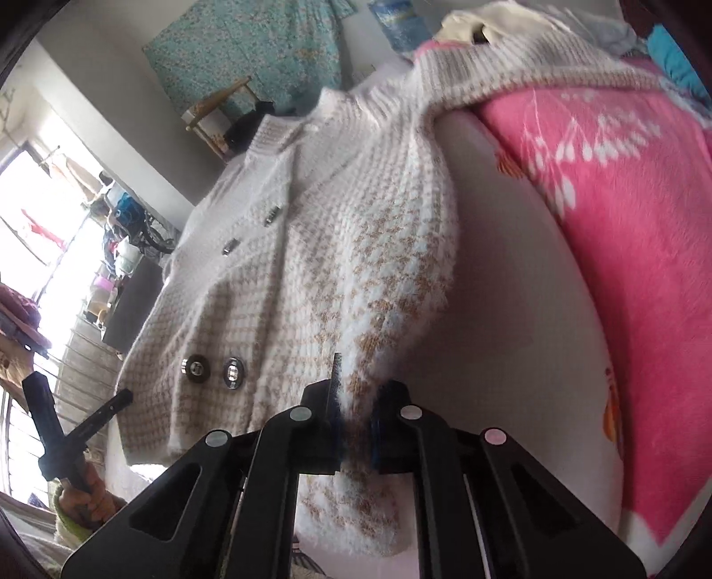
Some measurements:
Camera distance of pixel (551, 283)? Roughly 0.137 meters
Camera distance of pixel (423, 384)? Roughly 0.144 meters
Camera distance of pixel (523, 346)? Roughly 0.129 meters
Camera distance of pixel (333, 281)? Roughly 0.203 meters
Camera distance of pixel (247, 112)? Roughly 1.471 meters
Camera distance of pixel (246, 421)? Roughly 0.187 meters
